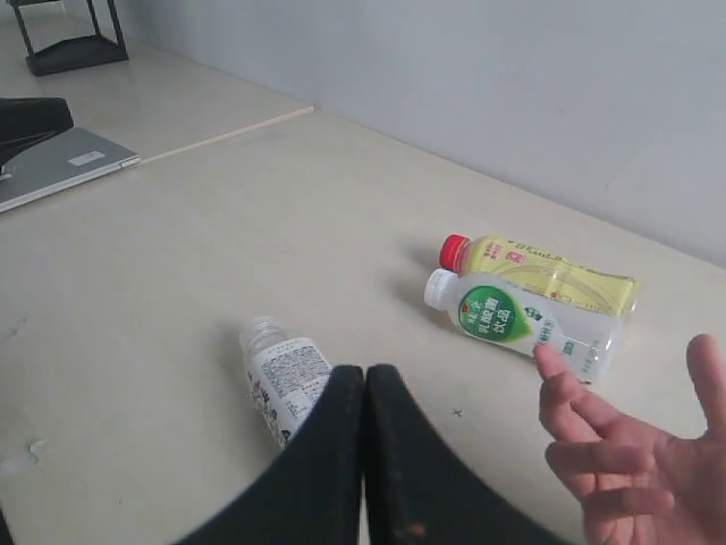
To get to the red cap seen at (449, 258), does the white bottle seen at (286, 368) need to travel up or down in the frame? up
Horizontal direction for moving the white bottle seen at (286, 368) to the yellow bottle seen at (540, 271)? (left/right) right
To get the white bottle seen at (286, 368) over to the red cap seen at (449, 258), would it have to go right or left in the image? right
